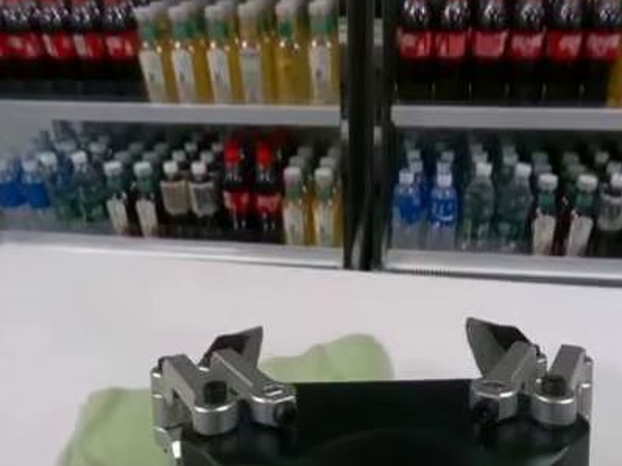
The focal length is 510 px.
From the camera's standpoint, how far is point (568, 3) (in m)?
0.907

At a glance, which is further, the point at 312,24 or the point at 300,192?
the point at 300,192

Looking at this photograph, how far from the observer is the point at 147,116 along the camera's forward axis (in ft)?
3.719

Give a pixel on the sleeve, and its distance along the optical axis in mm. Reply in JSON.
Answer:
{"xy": [122, 432], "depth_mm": 278}

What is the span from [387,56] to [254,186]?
41.7 cm

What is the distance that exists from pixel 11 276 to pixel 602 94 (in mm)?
1035

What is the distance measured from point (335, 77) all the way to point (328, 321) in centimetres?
79.5

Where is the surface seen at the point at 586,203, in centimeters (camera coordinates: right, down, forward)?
(58.7, -6.3, 103.6)

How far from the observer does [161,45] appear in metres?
1.093

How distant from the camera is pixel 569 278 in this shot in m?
1.060

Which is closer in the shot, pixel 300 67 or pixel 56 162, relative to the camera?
pixel 300 67

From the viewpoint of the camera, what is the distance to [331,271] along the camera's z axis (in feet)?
1.296

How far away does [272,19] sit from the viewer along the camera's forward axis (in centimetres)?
107.3

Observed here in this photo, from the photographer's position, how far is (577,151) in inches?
46.30

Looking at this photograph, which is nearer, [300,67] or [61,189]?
[300,67]

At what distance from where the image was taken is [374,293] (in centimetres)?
37.0

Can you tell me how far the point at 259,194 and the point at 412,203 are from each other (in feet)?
1.139

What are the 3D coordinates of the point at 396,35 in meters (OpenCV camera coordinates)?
(0.170, -0.391, 0.988)
